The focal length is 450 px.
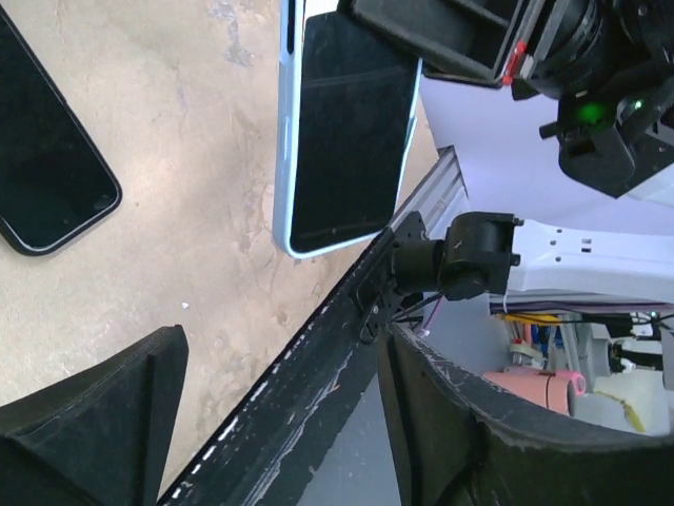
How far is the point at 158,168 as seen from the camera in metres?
0.325

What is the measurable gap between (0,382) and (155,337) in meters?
0.180

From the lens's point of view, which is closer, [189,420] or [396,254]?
[189,420]

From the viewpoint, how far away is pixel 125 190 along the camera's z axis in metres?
0.303

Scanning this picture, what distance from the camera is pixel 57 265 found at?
26.3 cm

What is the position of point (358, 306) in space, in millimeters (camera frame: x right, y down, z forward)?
(23, 59, 508)

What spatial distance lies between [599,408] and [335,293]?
7.810 feet

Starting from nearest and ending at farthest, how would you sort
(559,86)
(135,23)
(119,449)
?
(119,449) → (559,86) → (135,23)

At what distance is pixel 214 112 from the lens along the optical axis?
0.373 m

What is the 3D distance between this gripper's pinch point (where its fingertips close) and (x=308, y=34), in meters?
0.109

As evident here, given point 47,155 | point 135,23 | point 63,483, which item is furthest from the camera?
point 135,23

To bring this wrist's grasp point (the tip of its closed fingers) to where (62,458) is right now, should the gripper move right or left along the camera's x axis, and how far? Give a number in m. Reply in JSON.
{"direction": "left", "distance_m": 0.025}

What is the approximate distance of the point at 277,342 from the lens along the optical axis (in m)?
0.411

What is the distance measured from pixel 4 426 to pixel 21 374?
0.730ft

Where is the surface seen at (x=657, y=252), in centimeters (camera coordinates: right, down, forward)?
(29.5, 0.0, 43.5)

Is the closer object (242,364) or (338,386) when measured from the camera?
(242,364)

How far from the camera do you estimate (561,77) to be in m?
0.274

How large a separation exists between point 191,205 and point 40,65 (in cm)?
13.2

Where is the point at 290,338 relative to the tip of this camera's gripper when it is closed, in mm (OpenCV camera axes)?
(-27, 55, 278)

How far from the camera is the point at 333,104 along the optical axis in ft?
0.611

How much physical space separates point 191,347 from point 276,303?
0.326ft

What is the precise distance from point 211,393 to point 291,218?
211mm

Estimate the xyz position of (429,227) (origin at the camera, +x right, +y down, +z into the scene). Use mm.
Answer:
(135, -38, 683)

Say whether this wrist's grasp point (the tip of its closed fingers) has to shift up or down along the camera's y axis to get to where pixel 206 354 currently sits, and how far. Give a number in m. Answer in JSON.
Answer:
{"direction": "down", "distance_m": 0.053}

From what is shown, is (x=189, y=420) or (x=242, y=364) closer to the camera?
(x=189, y=420)

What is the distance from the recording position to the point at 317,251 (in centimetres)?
21.6

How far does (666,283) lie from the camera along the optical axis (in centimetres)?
42.4
